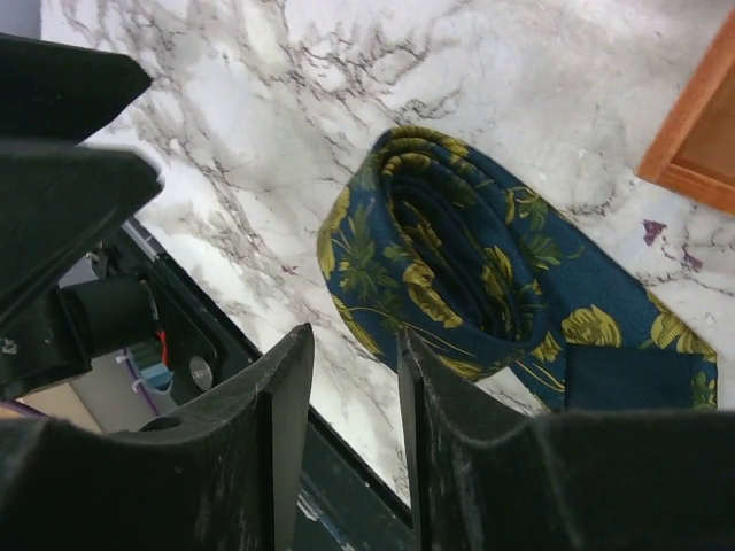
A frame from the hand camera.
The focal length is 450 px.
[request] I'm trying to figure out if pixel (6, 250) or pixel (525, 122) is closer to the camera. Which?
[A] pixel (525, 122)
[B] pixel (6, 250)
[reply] B
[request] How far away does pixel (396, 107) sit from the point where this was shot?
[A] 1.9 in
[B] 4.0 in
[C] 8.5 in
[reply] C
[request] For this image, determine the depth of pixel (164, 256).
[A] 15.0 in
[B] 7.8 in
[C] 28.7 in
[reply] A
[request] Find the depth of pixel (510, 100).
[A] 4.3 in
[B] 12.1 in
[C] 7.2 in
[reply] C
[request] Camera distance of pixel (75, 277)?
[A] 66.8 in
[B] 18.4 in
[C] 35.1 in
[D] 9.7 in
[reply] B
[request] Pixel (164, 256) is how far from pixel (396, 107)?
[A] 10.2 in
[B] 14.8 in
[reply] A
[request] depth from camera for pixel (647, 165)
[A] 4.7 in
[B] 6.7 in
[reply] A
